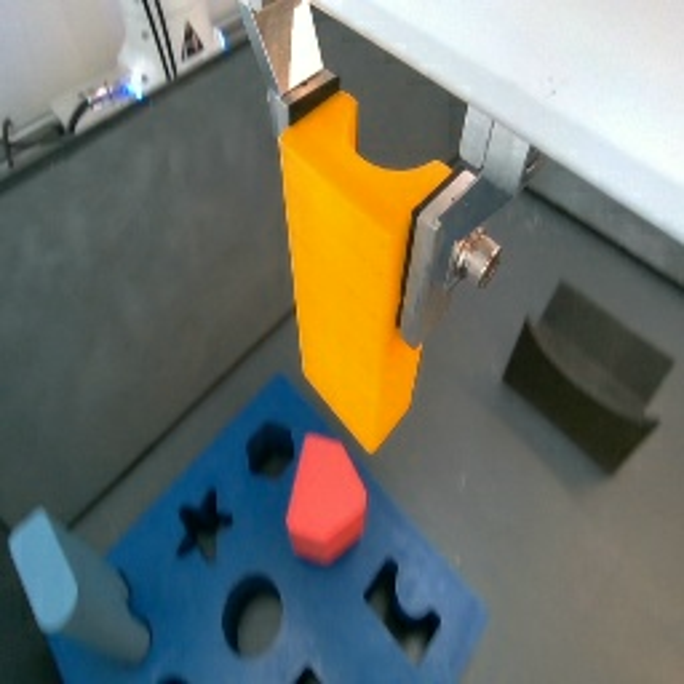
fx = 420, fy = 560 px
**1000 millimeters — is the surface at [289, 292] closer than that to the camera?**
Yes.

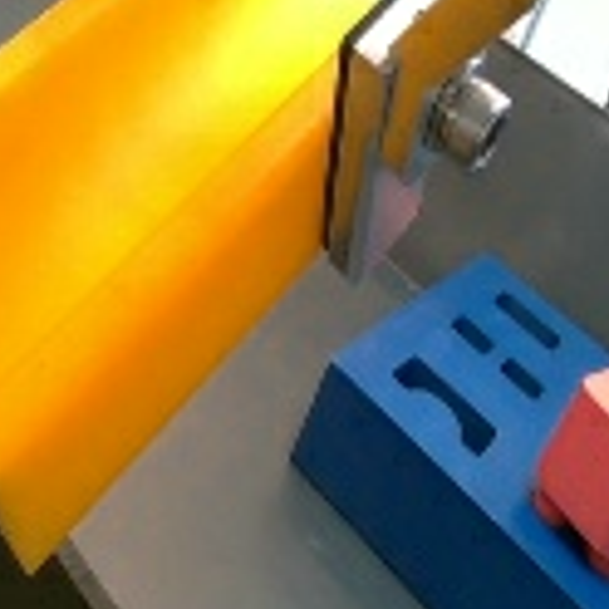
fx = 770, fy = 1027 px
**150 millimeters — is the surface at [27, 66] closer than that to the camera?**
Yes.

